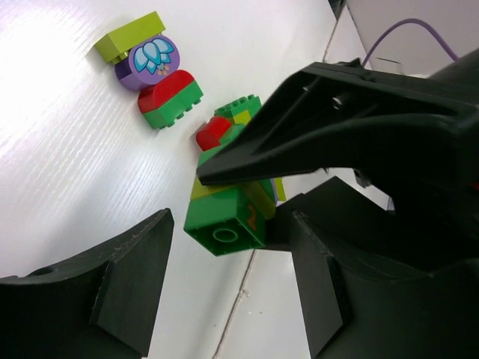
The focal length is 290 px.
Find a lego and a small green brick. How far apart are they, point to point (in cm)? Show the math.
Lego: pixel (118, 41), depth ~ 26.5 cm
Small green brick: pixel (223, 220), depth ~ 14.0 cm
Gap in the image plane ~ 17.8 cm
Depth gap = 26.5 - 14.0 = 12.5 cm
Total distance = sqrt(gap in the image plane**2 + depth gap**2) = sqrt(17.8**2 + 12.5**2) = 21.8 cm
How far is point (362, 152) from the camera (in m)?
0.102
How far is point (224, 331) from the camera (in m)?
0.395
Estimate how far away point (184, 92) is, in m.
0.316
